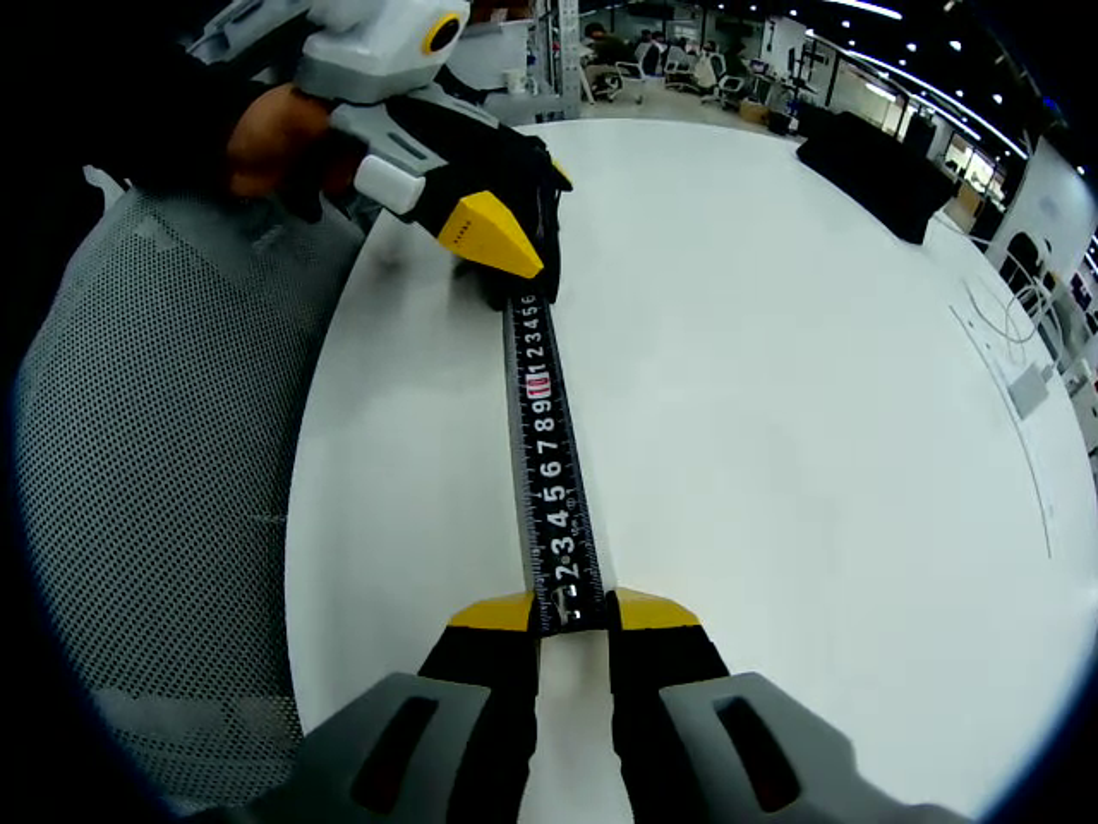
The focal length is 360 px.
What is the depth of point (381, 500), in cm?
14.9
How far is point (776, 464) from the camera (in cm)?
14.7
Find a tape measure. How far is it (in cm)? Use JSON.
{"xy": [555, 515], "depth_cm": 12.8}
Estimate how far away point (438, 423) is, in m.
0.166
